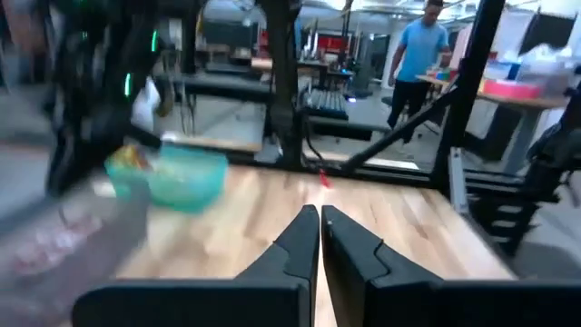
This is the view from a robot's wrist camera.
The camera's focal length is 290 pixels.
Tell me if the spot at 548,22 is nearer to the camera than 600 cm. True or false? -> True
The spot at 134,196 — depth (centimeters)? Round it. -> 37 cm.
How far does the camera sit from the spot at 118,104 (centimeters)? Round it. -> Maybe 31 cm.
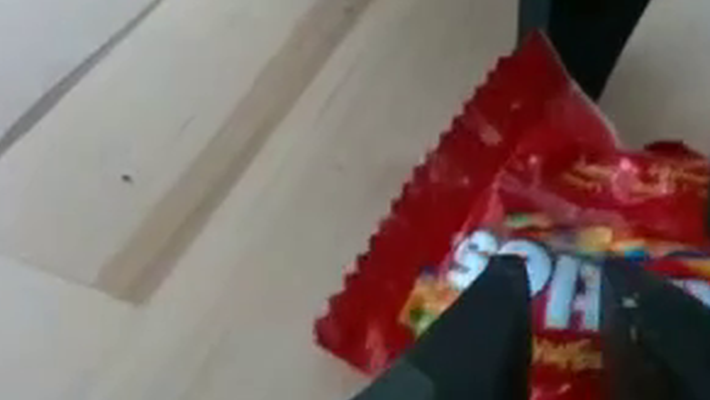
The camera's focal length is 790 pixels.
Tell me if the spot at 689,13 is nearer to the camera than 26 cm. True or false? -> True
The spot at 137,140 — depth (centimeters)? Round it. -> 16 cm.
How far does the camera sit from the spot at 93,337 (centimeters)? Round it. -> Maybe 14 cm.
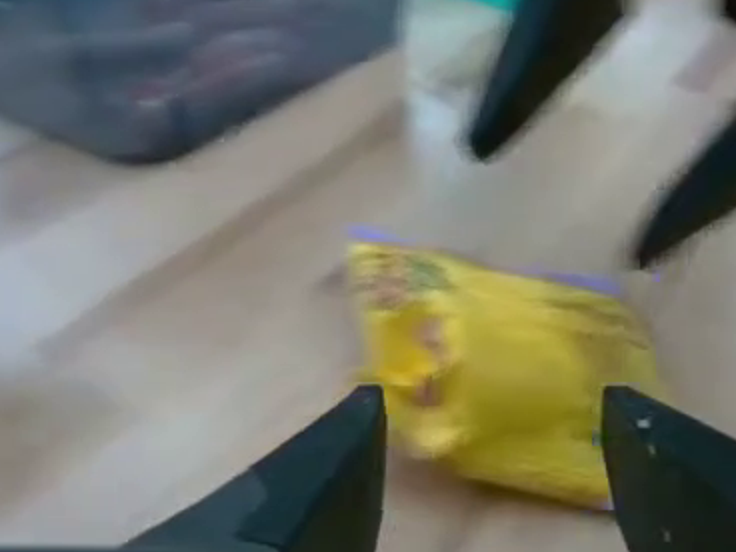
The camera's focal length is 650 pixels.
Tell me if the spot at 503,213 is nearer to the camera than 40 cm. True or false? -> True
The spot at 155,209 — depth (centimeters)? Round it. -> 22 cm.
How far does the camera sit from the spot at 307,235 (centimeters)? Round it. -> Maybe 21 cm.
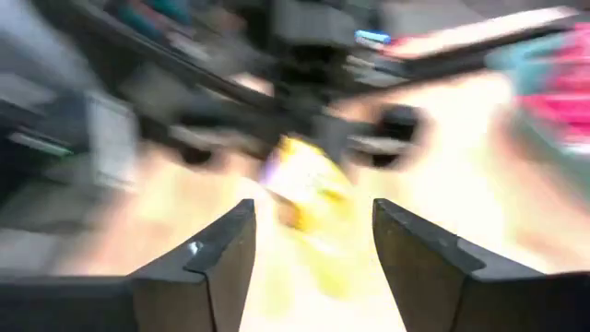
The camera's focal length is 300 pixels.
Tell me if the spot at 352,112 is nearer to the camera than 20 cm. True or false? -> False
The spot at 515,207 — depth (centimeters)? Round it. -> 27 cm.
How far does the camera sit from the spot at 450,214 (centimeters)? Round it. -> Maybe 28 cm.
